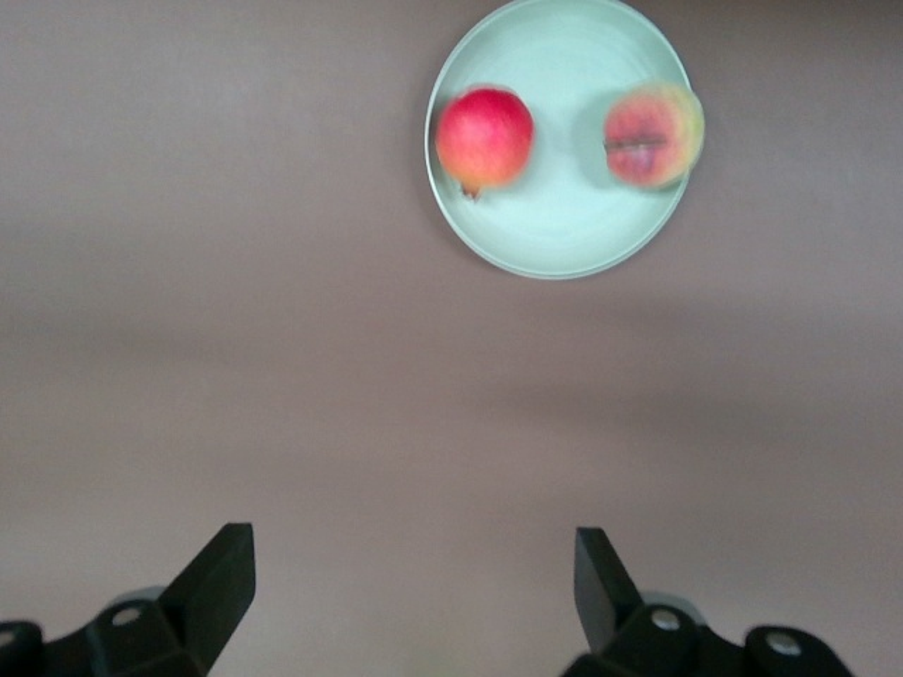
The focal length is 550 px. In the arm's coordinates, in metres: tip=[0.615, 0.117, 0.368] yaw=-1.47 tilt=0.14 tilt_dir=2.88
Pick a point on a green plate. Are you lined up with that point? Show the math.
Green plate: pixel (566, 222)
Going straight down, the gripper lands at: (459, 307)
Gap right in the picture ≈ 0.098 m
Gap up in the picture ≈ 0.080 m
Picture right, in the arm's axes = (cos(yaw), sin(yaw)) = (cos(-1.47), sin(-1.47)) = (0.101, -0.995)
Picture up, in the arm's axes = (-sin(yaw), cos(yaw)) = (0.995, 0.101)
Move = gap right × picture right + gap up × picture up = 0.098 × (0.101, -0.995) + 0.080 × (0.995, 0.101) = (0.089, -0.089) m
Target = tip + move = (0.615, 0.117) + (0.089, -0.089) = (0.704, 0.028) m
Distance to move = √(0.089² + (-0.089)²) = 0.126 m
Lined up (within 0.02 m)? 0.126 ≥ 0.02, so no
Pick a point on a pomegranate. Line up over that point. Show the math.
Pomegranate: pixel (484, 134)
Going straight down, the gripper lands at: (459, 307)
Gap right in the picture ≈ 0.023 m
Gap up in the picture ≈ 0.146 m
Picture right, in the arm's axes = (cos(yaw), sin(yaw)) = (cos(-1.47), sin(-1.47)) = (0.101, -0.995)
Picture up, in the arm's axes = (-sin(yaw), cos(yaw)) = (0.995, 0.101)
Move = gap right × picture right + gap up × picture up = 0.023 × (0.101, -0.995) + 0.146 × (0.995, 0.101) = (0.148, -0.008) m
Target = tip + move = (0.615, 0.117) + (0.148, -0.008) = (0.763, 0.109) m
Distance to move = √(0.148² + (-0.008)²) = 0.148 m
Already lined up (within 0.02 m)? 0.148 ≥ 0.02, so no
